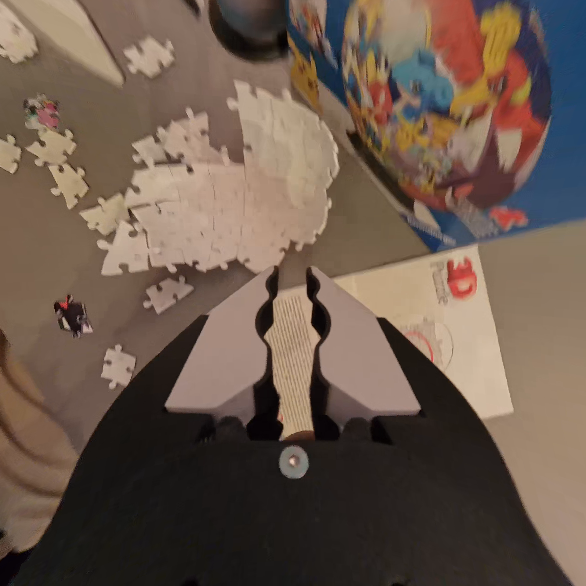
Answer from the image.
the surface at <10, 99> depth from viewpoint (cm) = 22
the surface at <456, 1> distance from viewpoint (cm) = 8
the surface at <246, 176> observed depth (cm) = 20
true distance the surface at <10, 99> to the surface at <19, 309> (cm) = 19
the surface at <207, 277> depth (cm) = 22
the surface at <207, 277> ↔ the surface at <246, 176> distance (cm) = 9
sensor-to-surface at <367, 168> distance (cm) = 20
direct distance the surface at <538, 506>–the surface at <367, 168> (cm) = 33
